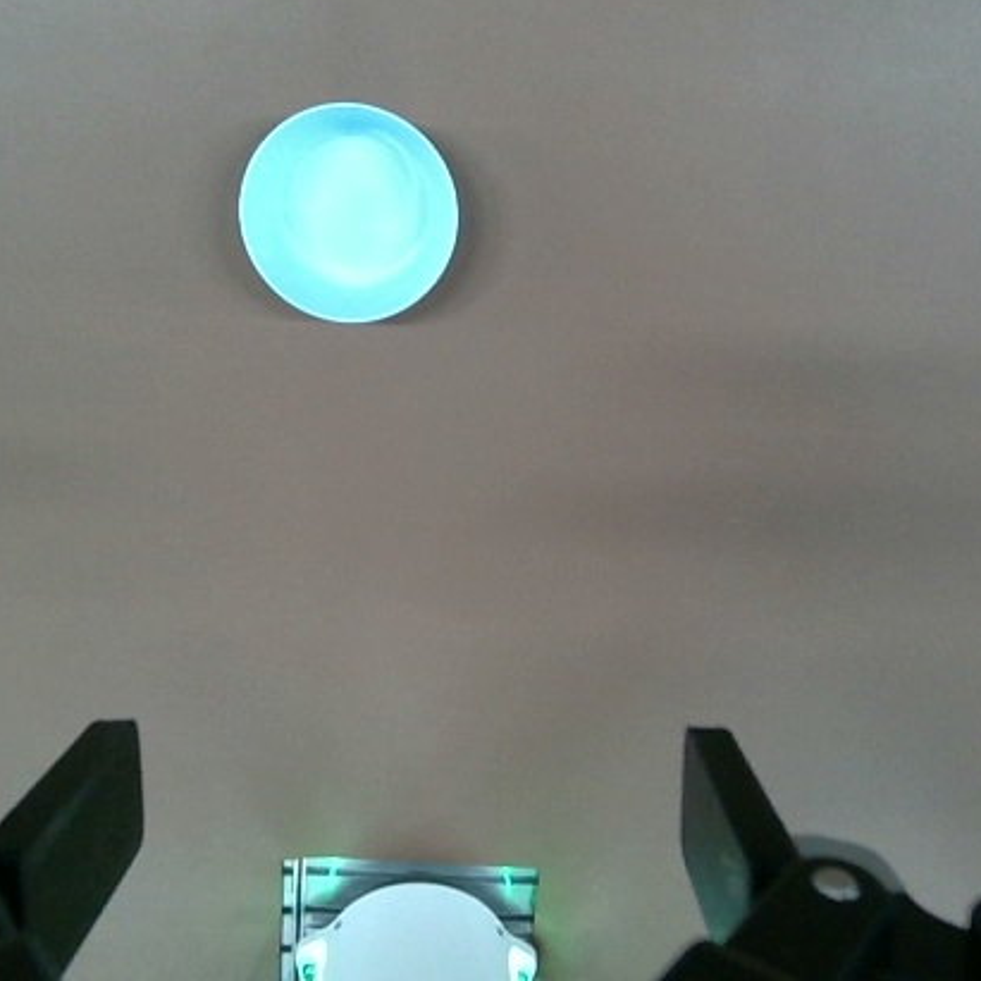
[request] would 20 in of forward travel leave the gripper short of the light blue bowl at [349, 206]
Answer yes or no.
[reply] no
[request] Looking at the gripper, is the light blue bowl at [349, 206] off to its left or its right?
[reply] left
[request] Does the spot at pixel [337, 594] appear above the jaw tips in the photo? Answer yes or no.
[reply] yes
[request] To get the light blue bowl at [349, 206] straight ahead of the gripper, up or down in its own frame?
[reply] up
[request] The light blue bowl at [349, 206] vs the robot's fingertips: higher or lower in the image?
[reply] higher
